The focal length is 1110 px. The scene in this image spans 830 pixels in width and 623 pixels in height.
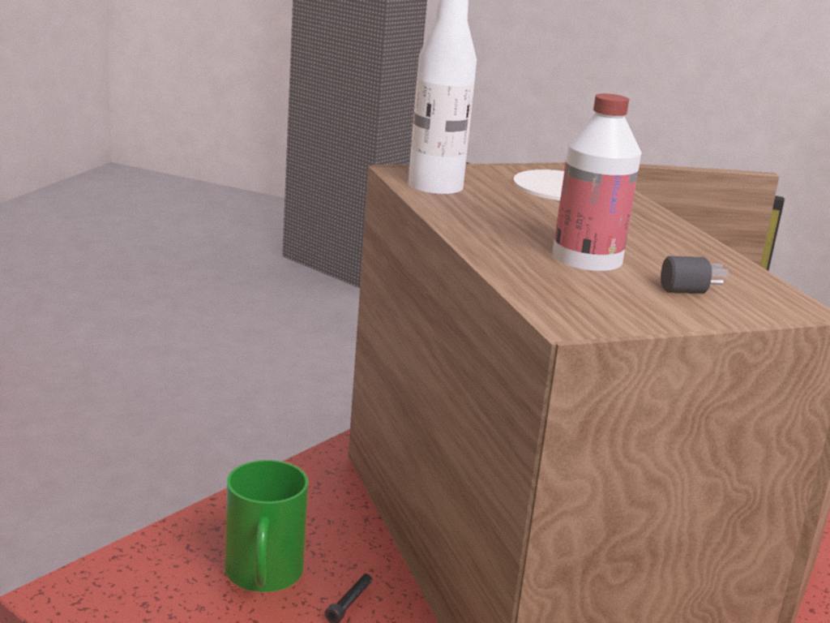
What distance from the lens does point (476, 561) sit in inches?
40.00

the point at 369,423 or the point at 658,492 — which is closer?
the point at 658,492

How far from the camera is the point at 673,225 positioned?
1.149m

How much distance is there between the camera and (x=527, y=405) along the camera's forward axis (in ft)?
2.933

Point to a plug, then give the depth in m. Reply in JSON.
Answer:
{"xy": [690, 274], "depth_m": 0.952}

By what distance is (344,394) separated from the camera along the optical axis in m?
3.353

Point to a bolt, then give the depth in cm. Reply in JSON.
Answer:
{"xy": [347, 599], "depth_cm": 112.0}

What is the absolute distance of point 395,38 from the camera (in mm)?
3800

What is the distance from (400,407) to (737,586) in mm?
388

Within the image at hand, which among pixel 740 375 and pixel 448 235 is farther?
pixel 448 235

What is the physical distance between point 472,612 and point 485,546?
0.262 ft

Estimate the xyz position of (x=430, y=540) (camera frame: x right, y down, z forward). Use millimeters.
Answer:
(16, 233, 1128)

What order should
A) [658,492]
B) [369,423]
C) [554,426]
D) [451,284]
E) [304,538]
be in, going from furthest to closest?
[369,423]
[304,538]
[451,284]
[658,492]
[554,426]

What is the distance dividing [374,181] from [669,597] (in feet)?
1.779

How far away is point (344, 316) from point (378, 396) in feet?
8.637

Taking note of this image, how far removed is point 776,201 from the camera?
2.637 m

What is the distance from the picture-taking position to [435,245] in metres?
1.068

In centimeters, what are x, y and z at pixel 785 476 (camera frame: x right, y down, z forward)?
(32.8, 14.6, 98.4)

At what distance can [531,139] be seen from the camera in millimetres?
4553
